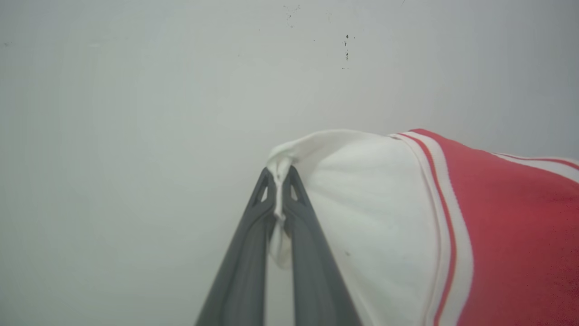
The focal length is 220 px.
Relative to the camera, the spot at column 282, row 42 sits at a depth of 44 centimetres.
